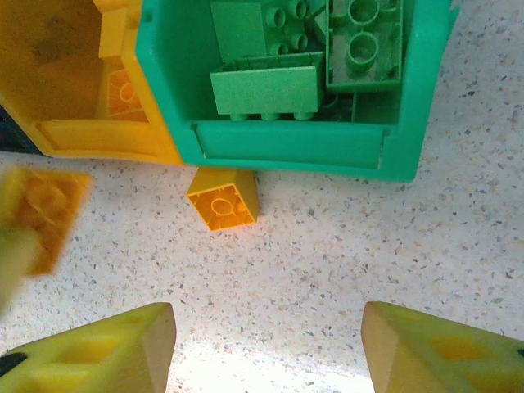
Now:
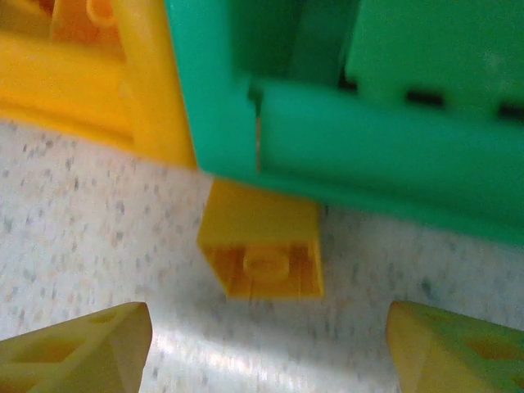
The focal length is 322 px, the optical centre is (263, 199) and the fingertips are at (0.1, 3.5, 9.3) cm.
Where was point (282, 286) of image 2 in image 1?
[234, 220]
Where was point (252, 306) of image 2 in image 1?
[227, 239]
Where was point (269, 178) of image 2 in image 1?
[211, 161]
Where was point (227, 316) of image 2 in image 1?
[215, 247]
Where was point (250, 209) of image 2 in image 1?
[210, 178]
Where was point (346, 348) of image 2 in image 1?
[276, 254]
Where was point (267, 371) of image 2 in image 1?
[237, 274]
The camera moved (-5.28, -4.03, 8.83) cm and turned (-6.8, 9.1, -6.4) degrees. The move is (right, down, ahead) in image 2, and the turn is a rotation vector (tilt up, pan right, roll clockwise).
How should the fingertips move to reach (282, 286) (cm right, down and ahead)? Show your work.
Same point in image 1: (234, 220)
Lens distortion: small
With the camera's turn undone = (234, 220) rotated by (6.8, -9.1, 6.4) degrees = (181, 175)
Disparity in y = 175 − 286 = -111 px
Pixels from centre = 175 − 199 = -24 px
Depth = (focal length × move down − pixels from centre × move ahead) / disparity = (322 × (-4.03) − (-24) × 8.83) / (-111) = (-1297.66 − (-211.92)) / (-111) = -1085.74 / (-111) = 9.8 cm
Right of the camera = (x − centre x) × depth / focal length = (282 − 263) × 9.8 / 322 = 0.6 cm
Down from the camera = (y − centre y) × depth / focal length = (286 − 199) × 9.8 / 322 = 2.6 cm
Offset = (right, down, depth) − fingertips = (0.6, 2.6, 9.8) − (0.1, 3.5, 9.3) = (0.5, -0.9, 0.5) cm
Between the fingers? maybe
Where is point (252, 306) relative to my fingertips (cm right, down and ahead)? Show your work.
Same point in image 1: (227, 239)
Lens distortion: small
With the camera's turn undone = (227, 239) rotated by (6.8, -9.1, 6.4) degrees = (172, 194)
Disparity in y = 194 − 306 = -112 px
Pixels from centre = 194 − 199 = -5 px
Depth = (focal length × move down − pixels from centre × move ahead) / disparity = (322 × (-4.03) − (-5) × 8.83) / (-112) = (-1297.66 − (-44.15)) / (-112) = -1253.51 / (-112) = 11.2 cm
Right of the camera = (x − centre x) × depth / focal length = (252 − 263) × 11.2 / 322 = -0.4 cm
Down from the camera = (y − centre y) × depth / focal length = (306 − 199) × 11.2 / 322 = 3.7 cm
Offset = (right, down, depth) − fingertips = (-0.4, 3.7, 11.2) − (0.1, 3.5, 9.3) = (-0.5, 0.2, 1.9) cm
Between the fingers? no
